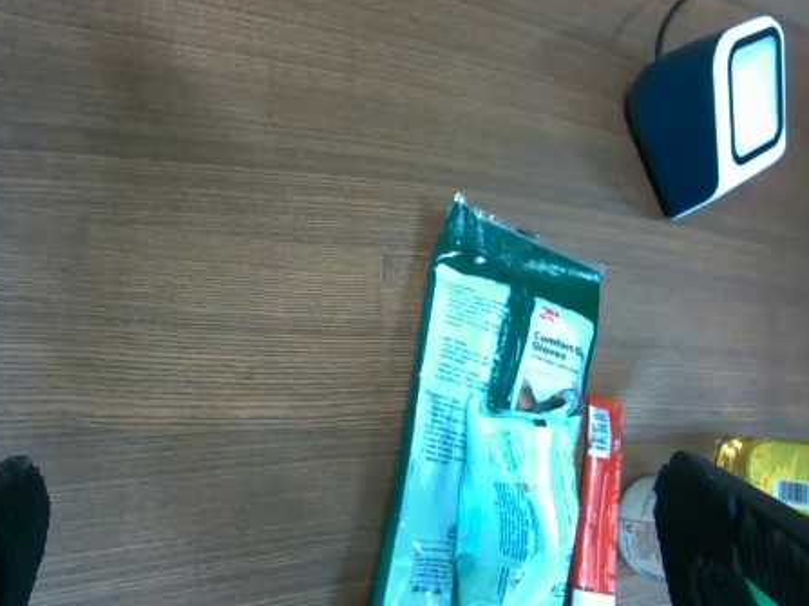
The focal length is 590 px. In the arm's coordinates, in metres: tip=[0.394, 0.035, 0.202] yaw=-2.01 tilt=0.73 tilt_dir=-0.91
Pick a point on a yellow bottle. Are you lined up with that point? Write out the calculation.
Yellow bottle: pixel (808, 473)
Going straight down, the gripper lands at: (183, 421)
Offset right in the picture ≈ 0.400 m
Offset up in the picture ≈ -0.035 m
Picture right, in the arm's axes = (cos(yaw), sin(yaw)) = (cos(-2.01), sin(-2.01)) = (-0.425, -0.905)
Picture up, in the arm's axes = (-sin(yaw), cos(yaw)) = (0.905, -0.425)
Move = offset right * picture right + offset up * picture up = 0.400 * (-0.425, -0.905) + (-0.035) * (0.905, -0.425) = (-0.202, -0.347) m
New position = tip + move = (0.394, 0.035) + (-0.202, -0.347) = (0.192, -0.312) m
Distance to move = sqrt((-0.202)^2 + (-0.347)^2) = 0.402 m
Lined up (within 0.02 m)? 0.402 >= 0.02, so no
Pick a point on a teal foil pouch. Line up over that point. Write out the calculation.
Teal foil pouch: pixel (514, 295)
Going straight down, the gripper lands at: (183, 421)
Offset right in the picture ≈ 0.196 m
Offset up in the picture ≈ 0.077 m
Picture right, in the arm's axes = (cos(yaw), sin(yaw)) = (cos(-2.01), sin(-2.01)) = (-0.425, -0.905)
Picture up, in the arm's axes = (-sin(yaw), cos(yaw)) = (0.905, -0.425)
Move = offset right * picture right + offset up * picture up = 0.196 * (-0.425, -0.905) + 0.077 * (0.905, -0.425) = (-0.014, -0.210) m
New position = tip + move = (0.394, 0.035) + (-0.014, -0.210) = (0.380, -0.175) m
Distance to move = sqrt((-0.014)^2 + (-0.210)^2) = 0.210 m
Lined up before moving (within 0.02 m)? 0.210 >= 0.02, so no
